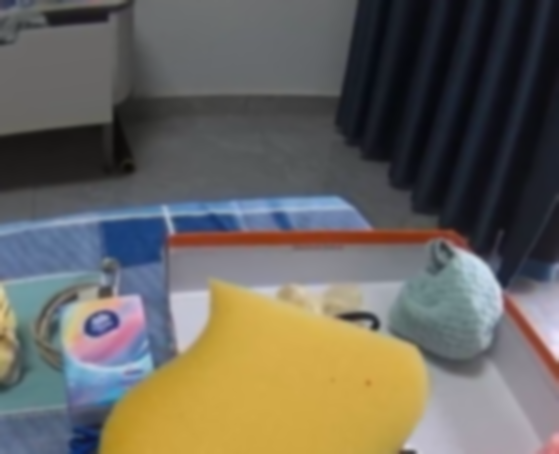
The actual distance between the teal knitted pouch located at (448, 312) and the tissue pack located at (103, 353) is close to 214 mm.
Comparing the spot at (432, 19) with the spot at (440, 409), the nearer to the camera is the spot at (440, 409).
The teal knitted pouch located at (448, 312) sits 345 mm from the camera.
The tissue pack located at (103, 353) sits 302 mm from the camera.
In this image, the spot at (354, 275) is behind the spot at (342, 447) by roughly 313 mm.
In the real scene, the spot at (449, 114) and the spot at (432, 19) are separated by 255 mm, point to point.
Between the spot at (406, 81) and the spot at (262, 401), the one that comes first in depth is the spot at (262, 401).
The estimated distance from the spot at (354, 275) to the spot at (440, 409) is 132 mm.
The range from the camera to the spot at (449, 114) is 1268 mm.
